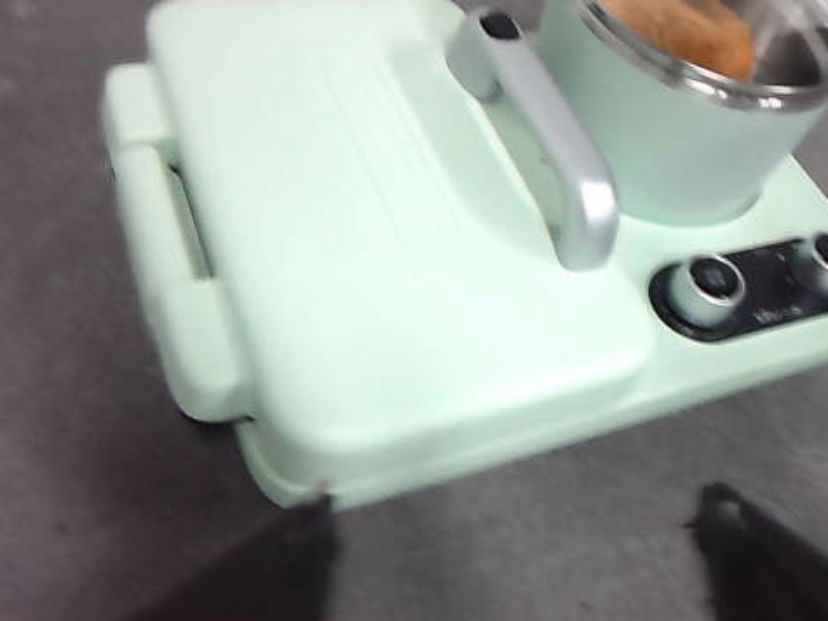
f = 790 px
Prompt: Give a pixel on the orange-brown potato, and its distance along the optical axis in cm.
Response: [680, 16], 39.4 cm

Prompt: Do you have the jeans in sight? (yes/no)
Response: No

